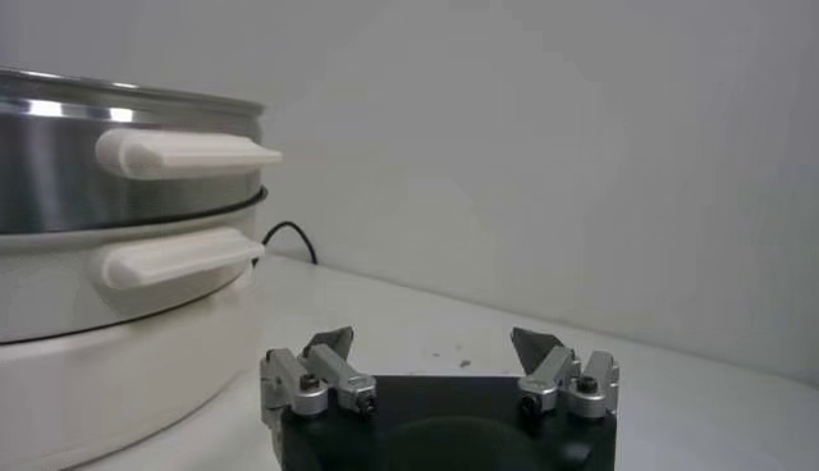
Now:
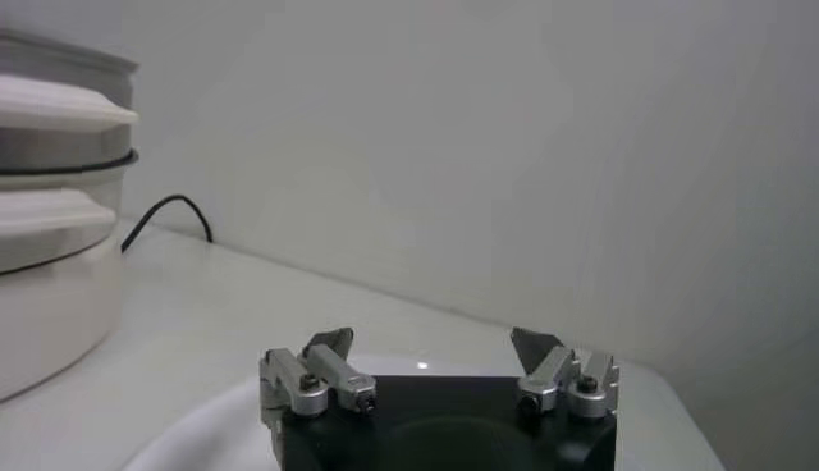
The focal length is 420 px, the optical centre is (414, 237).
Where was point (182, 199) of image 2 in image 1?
[289, 225]
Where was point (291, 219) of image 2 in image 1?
[390, 237]
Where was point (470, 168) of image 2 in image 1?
[573, 173]
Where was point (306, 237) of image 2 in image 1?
[406, 254]
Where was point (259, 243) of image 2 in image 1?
[360, 262]
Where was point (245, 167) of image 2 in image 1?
[344, 190]
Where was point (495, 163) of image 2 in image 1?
[601, 165]
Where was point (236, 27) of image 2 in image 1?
[329, 59]
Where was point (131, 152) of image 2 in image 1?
[261, 188]
